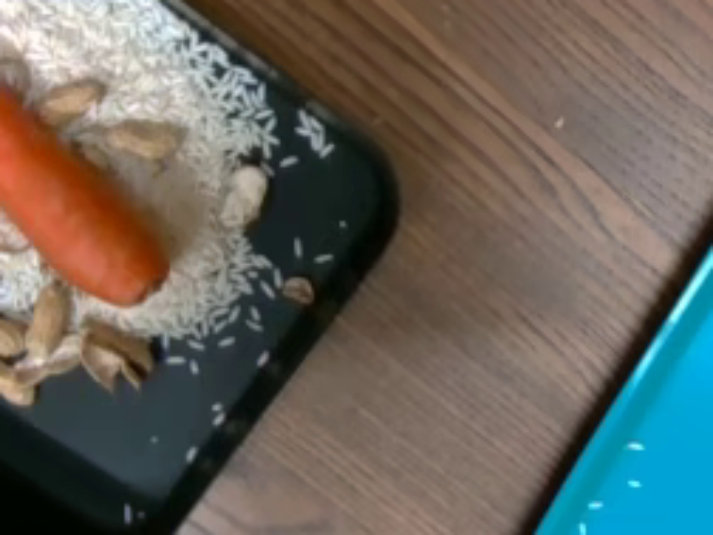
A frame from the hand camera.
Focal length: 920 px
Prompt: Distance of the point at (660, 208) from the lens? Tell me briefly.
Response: Relative to the camera, the point at (660, 208) sits at a depth of 32 cm.

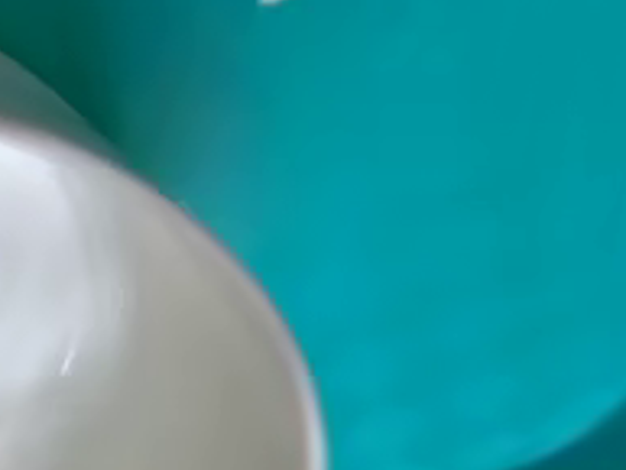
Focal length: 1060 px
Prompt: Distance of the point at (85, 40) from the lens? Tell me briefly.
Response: Relative to the camera, the point at (85, 40) sits at a depth of 13 cm.

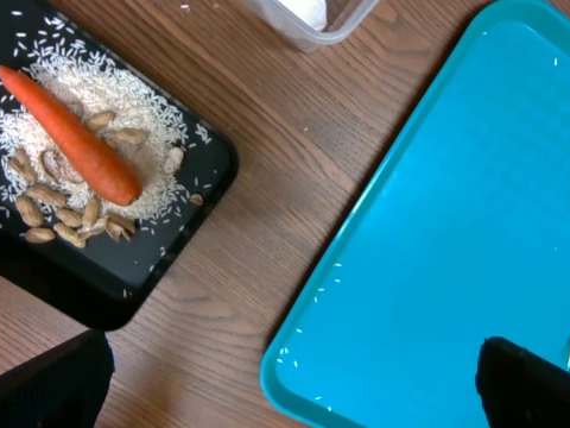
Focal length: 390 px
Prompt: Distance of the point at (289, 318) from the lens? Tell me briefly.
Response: Relative to the camera, the point at (289, 318) sits at a depth of 34 cm.

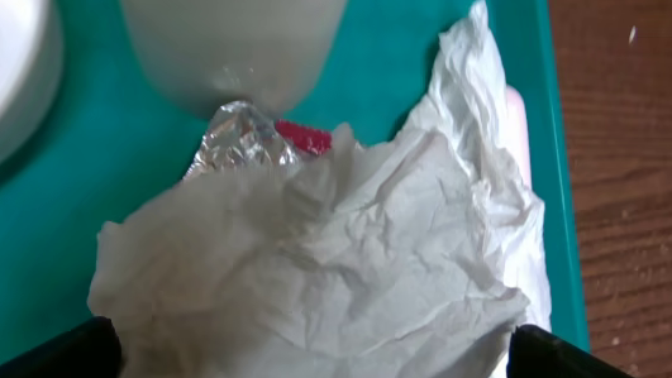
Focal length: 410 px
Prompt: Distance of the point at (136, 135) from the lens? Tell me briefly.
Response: Relative to the camera, the point at (136, 135) sits at a depth of 14 cm.

